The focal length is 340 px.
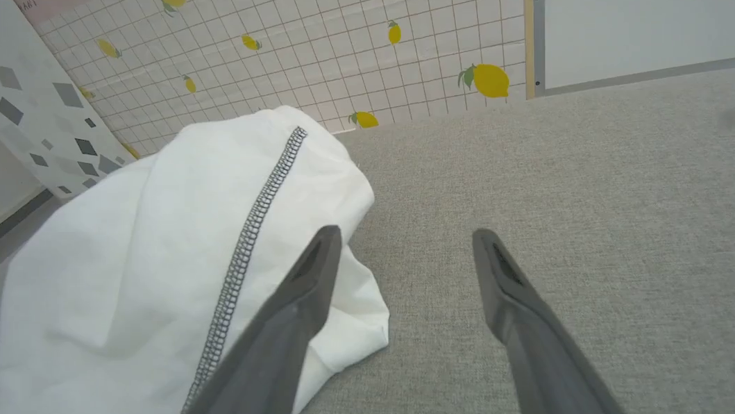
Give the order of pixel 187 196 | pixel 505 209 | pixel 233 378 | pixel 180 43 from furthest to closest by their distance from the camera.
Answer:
pixel 180 43
pixel 505 209
pixel 187 196
pixel 233 378

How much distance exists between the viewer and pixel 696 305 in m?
0.134

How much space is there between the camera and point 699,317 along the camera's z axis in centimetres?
13.0

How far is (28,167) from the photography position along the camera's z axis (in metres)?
1.345

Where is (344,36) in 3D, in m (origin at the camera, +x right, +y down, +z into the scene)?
(-0.052, -0.399, 0.807)

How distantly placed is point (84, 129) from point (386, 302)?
1.378 metres

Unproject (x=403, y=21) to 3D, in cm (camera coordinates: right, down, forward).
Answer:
(8.2, -41.3, 75.8)

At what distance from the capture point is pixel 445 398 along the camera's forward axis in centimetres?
14.2

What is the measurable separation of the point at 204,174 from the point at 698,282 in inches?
9.45

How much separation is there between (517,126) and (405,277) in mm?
192

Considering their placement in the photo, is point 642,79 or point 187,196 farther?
point 642,79

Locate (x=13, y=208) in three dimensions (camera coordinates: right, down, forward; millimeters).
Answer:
(-1621, 8, 1633)

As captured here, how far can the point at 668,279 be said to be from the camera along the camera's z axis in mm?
147

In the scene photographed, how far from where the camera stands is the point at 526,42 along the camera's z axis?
0.725 m

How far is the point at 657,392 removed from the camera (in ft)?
0.381

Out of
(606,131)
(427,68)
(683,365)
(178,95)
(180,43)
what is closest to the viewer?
(683,365)

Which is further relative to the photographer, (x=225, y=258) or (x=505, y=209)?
(x=505, y=209)

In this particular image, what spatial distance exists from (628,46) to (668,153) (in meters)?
0.869

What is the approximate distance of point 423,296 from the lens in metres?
0.183

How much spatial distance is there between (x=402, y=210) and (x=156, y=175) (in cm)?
14.7

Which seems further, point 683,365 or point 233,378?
point 683,365

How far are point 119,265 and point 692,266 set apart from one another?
271 millimetres

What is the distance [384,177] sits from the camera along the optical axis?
0.948ft
